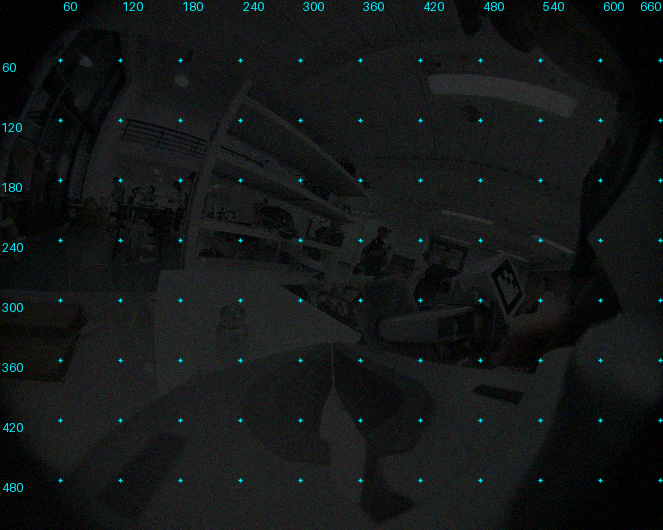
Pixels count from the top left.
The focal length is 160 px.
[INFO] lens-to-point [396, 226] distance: 5.15 m
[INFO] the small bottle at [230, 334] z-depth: 0.27 m
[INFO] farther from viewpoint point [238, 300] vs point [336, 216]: point [336, 216]
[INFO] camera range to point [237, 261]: 1.47 m
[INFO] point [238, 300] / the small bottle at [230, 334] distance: 0.35 m
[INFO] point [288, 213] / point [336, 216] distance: 0.80 m
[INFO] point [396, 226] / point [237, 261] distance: 5.11 m
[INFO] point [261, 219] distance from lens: 1.30 m
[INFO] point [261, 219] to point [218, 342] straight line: 1.24 m
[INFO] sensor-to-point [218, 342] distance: 0.27 m
